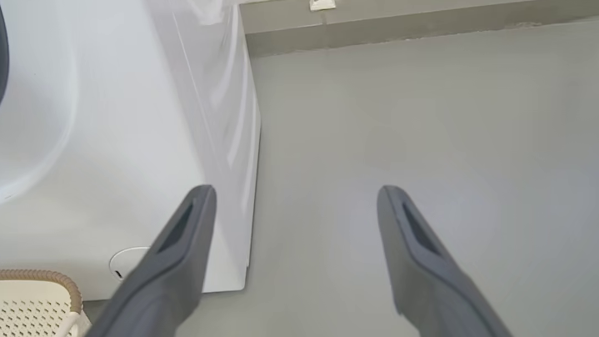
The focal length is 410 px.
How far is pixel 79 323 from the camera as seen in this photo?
0.41 metres

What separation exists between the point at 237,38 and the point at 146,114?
31.1cm

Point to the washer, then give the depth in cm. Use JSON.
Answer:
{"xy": [143, 82], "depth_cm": 32.2}

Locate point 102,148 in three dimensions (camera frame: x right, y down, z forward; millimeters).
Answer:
(-181, -19, 369)

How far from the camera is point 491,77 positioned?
85.8 centimetres

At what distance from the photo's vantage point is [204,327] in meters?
0.53

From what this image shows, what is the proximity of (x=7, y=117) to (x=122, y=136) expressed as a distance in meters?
0.12

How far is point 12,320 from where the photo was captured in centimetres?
50.3

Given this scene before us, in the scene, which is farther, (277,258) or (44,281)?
(277,258)

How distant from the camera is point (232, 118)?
52.9 cm

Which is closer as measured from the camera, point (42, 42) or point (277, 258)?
point (42, 42)

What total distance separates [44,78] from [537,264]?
0.59 meters

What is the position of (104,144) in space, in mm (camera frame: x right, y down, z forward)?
(-178, -22, 366)

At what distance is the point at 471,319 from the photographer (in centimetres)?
7.0

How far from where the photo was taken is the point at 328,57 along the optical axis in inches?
40.10

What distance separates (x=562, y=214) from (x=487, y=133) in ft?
0.63

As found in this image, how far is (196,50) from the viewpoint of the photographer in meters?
0.39

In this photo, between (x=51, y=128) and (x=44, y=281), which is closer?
(x=51, y=128)
